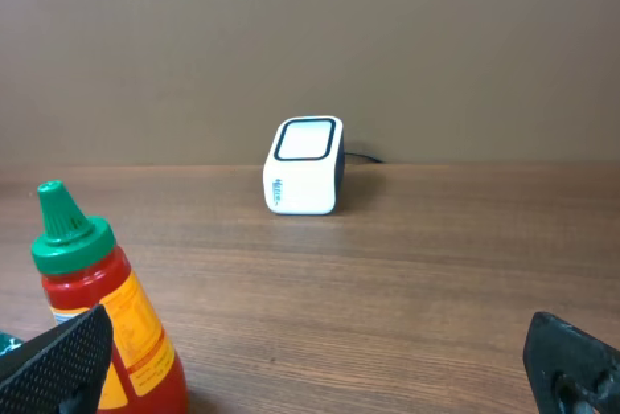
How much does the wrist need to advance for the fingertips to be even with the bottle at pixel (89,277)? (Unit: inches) Approx. 4.1 inches
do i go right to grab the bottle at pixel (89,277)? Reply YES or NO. NO
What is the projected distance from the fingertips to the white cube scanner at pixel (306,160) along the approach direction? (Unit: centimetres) Approx. 40.4 centimetres
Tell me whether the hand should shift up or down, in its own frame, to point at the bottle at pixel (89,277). Down
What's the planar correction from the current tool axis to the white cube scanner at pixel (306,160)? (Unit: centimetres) Left by 1.8 centimetres; down by 12.8 centimetres
